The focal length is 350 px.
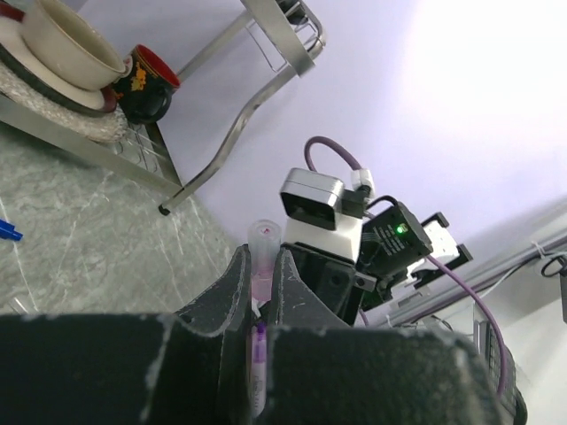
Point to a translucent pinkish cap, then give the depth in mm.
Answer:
(263, 241), 141 mm

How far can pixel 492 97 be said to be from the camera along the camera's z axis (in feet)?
2.304

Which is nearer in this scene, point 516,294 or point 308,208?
point 308,208

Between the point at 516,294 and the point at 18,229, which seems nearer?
the point at 18,229

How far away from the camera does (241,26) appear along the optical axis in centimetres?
68.3

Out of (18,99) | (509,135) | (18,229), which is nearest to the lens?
(18,229)

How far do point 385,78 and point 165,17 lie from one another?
49.6 cm

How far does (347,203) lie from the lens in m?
0.241

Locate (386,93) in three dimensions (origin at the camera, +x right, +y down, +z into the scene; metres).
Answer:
(0.220, -0.255, 0.726)

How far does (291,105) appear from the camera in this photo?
2.488 ft

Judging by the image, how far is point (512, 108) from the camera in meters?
0.703

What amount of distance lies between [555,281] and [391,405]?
3.552ft

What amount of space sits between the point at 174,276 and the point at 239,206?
0.306 m

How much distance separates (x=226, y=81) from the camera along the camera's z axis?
76.4 centimetres

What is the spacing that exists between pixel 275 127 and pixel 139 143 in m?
0.288

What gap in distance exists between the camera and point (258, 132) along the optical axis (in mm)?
783

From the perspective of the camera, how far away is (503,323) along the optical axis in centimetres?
90.9

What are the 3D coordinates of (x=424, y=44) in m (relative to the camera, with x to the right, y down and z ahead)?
(0.288, -0.343, 0.693)
